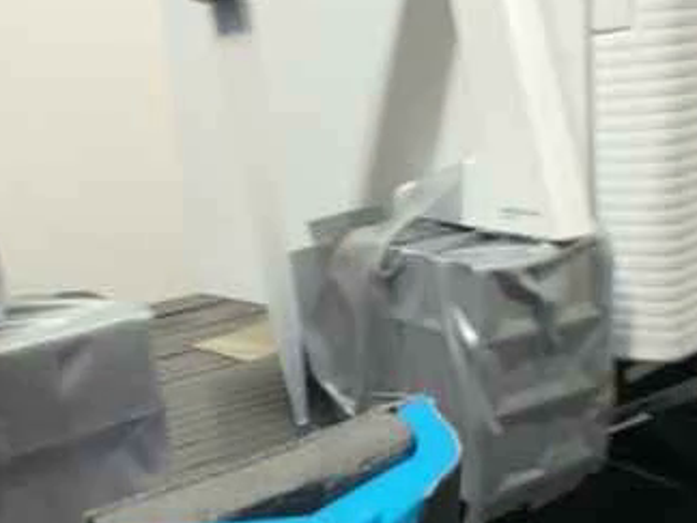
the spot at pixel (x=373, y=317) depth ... 47.4 cm
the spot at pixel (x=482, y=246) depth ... 44.4 cm
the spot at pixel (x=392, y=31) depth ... 53.3 cm
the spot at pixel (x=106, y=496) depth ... 36.0 cm
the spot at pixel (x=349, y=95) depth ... 56.4 cm
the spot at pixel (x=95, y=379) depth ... 35.4 cm
